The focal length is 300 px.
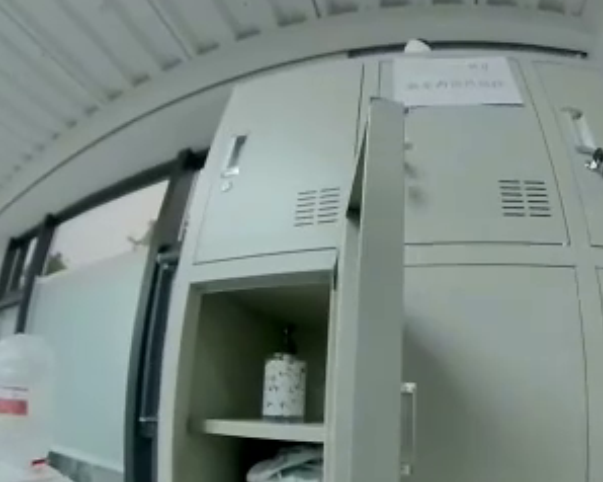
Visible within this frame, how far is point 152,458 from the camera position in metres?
1.243

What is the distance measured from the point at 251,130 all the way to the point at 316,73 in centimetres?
18.0

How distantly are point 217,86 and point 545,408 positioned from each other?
1.926 metres

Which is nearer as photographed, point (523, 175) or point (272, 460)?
point (523, 175)

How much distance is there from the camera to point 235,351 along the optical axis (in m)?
0.550

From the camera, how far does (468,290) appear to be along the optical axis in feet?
1.084

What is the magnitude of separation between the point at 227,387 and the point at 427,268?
39.6 cm

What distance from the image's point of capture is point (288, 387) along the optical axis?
463mm

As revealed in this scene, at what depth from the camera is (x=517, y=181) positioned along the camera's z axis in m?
0.381

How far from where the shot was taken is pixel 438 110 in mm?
495

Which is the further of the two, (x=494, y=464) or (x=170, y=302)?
(x=170, y=302)

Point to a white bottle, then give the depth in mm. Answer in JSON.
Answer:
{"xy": [282, 383], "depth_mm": 466}

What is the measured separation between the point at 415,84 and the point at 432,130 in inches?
5.17

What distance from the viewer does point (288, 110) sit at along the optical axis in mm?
622

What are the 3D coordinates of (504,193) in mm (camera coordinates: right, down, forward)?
(269, -82, 378)

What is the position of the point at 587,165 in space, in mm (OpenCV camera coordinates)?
(405, -151, 356)

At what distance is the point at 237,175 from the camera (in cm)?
58.0

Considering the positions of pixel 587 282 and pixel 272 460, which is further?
pixel 272 460
